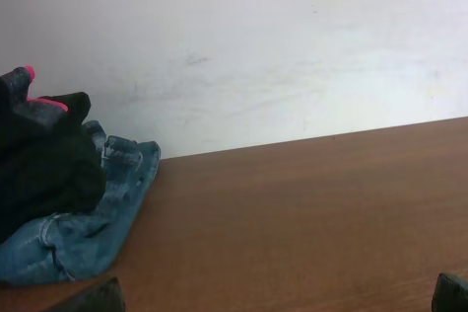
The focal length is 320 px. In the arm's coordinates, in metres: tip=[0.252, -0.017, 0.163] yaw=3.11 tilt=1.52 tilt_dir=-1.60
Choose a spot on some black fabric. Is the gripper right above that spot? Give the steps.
Black fabric: pixel (33, 171)
Spot straight below the gripper: below the image
Gap right in the image ≈ -0.277 m
Gap up in the image ≈ 0.240 m
Image right, in the arm's axes = (cos(yaw), sin(yaw)) = (cos(3.11), sin(3.11)) = (-1.000, 0.032)
Image up, in the arm's axes = (-sin(yaw), cos(yaw)) = (-0.032, -1.000)
Move = gap right × image right + gap up × image up = -0.277 × (-1.000, 0.032) + 0.240 × (-0.032, -1.000) = (0.269, -0.249) m
New position = tip + move = (0.252, -0.017) + (0.269, -0.249) = (0.521, -0.266) m
Length of the move = √(0.269² + (-0.249)²) = 0.367 m
Lined up (within 0.02 m)? 0.367 ≥ 0.02, so no
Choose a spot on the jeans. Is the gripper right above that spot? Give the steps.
Jeans: pixel (64, 247)
Spot straight below the gripper: below the image
Gap right in the image ≈ -0.238 m
Gap up in the image ≈ 0.190 m
Image right, in the arm's axes = (cos(yaw), sin(yaw)) = (cos(3.11), sin(3.11)) = (-1.000, 0.032)
Image up, in the arm's axes = (-sin(yaw), cos(yaw)) = (-0.032, -1.000)
Move = gap right × image right + gap up × image up = -0.238 × (-1.000, 0.032) + 0.190 × (-0.032, -1.000) = (0.232, -0.198) m
New position = tip + move = (0.252, -0.017) + (0.232, -0.198) = (0.484, -0.215) m
Length of the move = √(0.232² + (-0.198)²) = 0.305 m
Lined up (within 0.02 m)? 0.305 ≥ 0.02, so no
